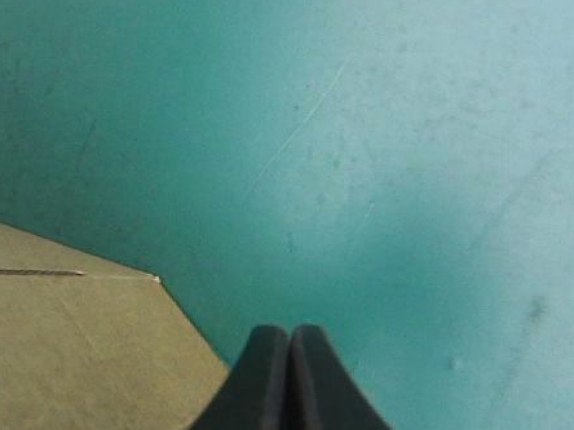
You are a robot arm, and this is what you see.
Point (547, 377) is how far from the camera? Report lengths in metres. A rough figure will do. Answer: 0.24m
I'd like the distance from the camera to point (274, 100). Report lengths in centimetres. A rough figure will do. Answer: 26cm
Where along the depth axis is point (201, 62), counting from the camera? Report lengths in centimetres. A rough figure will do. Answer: 26cm
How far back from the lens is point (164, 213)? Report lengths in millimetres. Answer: 267mm
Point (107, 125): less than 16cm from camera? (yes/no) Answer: No
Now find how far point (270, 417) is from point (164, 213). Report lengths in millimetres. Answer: 188mm
